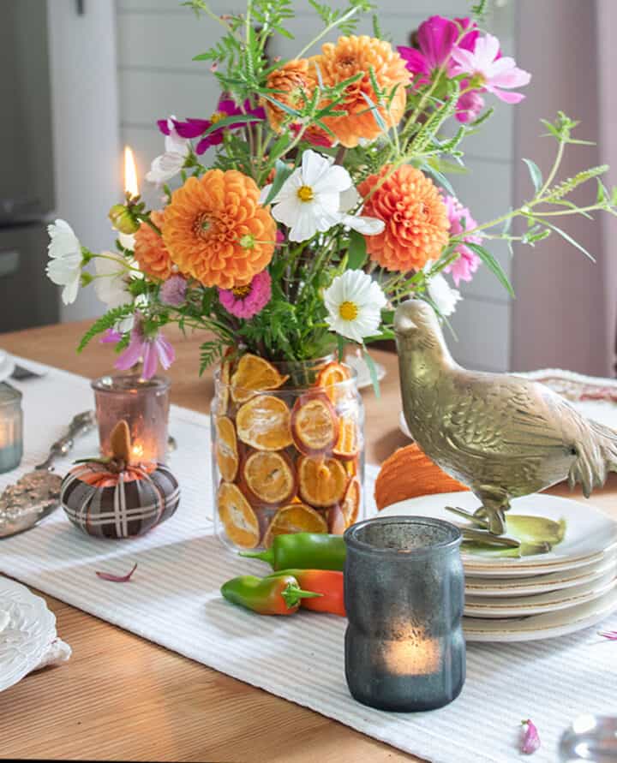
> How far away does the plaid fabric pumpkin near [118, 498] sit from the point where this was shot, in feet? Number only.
5.2
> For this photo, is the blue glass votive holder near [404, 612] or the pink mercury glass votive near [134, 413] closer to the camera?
blue glass votive holder
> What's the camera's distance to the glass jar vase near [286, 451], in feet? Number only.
5.1
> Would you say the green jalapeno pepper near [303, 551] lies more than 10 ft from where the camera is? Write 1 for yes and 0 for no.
0
